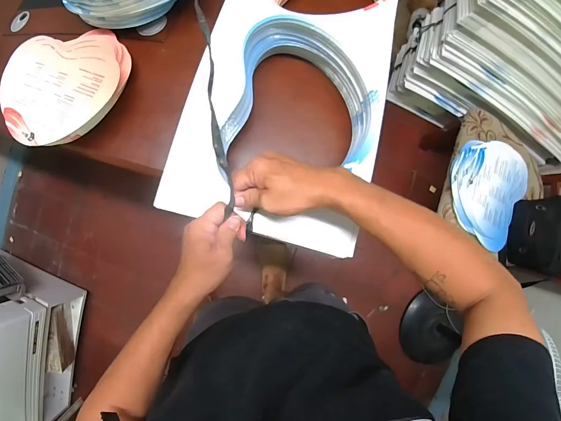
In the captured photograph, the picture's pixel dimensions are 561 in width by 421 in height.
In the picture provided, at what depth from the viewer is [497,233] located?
862 millimetres

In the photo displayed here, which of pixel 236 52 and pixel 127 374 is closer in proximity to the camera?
pixel 127 374

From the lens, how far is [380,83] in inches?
17.84

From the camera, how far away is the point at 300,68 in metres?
0.592

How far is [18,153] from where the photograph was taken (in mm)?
1194

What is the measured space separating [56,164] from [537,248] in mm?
1897

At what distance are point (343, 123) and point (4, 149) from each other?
148.4 centimetres

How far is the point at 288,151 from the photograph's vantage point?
581mm

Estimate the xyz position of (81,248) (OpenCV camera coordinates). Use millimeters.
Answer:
(-868, 150, 1241)

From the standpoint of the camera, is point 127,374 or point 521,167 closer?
point 127,374

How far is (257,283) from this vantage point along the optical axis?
1250mm

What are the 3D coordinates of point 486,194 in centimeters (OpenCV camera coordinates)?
(63.5, -6.8, 86.4)

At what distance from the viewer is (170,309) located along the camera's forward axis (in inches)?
13.81

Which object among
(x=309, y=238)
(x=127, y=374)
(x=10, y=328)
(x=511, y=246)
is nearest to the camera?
(x=127, y=374)

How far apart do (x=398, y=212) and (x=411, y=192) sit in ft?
3.701

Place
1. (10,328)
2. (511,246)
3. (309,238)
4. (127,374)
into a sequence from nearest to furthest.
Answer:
1. (127,374)
2. (309,238)
3. (10,328)
4. (511,246)

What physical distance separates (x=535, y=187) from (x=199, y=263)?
117.6 cm

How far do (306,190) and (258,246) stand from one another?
95.3cm

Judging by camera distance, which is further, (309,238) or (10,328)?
(10,328)

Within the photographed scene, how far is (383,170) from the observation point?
1.521 m

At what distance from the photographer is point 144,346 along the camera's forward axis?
1.084 ft

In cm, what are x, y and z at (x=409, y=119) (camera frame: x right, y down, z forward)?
(58.5, -42.0, 136.8)

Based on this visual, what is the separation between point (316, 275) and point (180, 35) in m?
1.095
